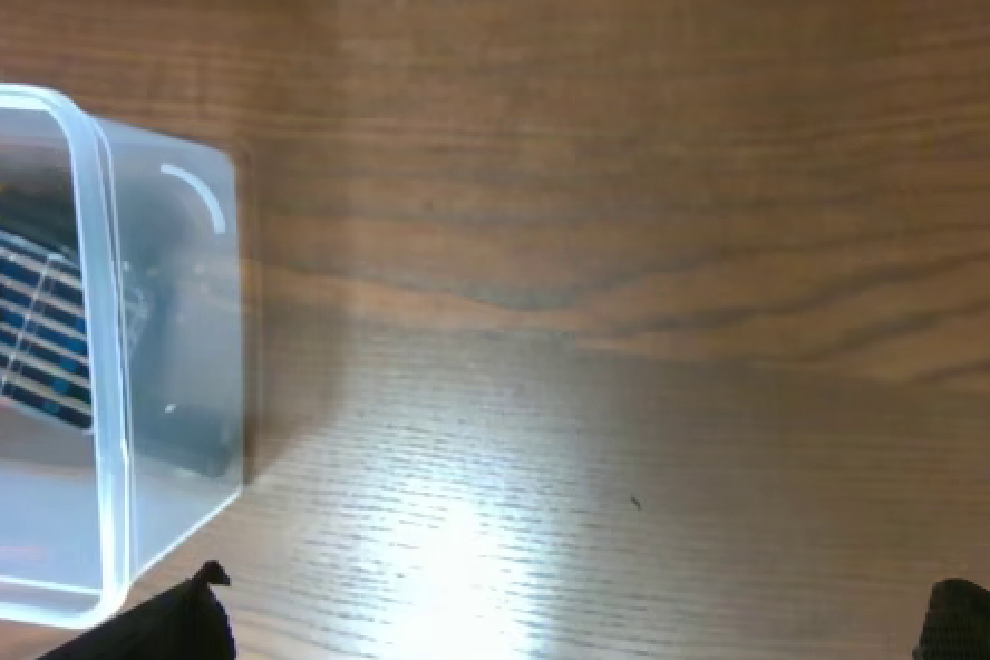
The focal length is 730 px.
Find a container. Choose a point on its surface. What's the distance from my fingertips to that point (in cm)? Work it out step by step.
Where the fingertips would meet: at (567, 639), depth ≈ 9.5 cm
Container: at (32, 500), depth ≈ 36.7 cm
Ahead = object depth - fingertip depth = 36.7 - 9.5 = 27.2 cm
Right of the fingertips ≈ -27.4 cm
Down from the fingertips ≈ 3.0 cm
Distance = √(ahead² + right² + down²) = √(27.2² + (-27.4)² + 3.0²) = 38.7 cm
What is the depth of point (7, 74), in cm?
32.2
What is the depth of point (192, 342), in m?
0.33
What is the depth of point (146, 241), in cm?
31.5
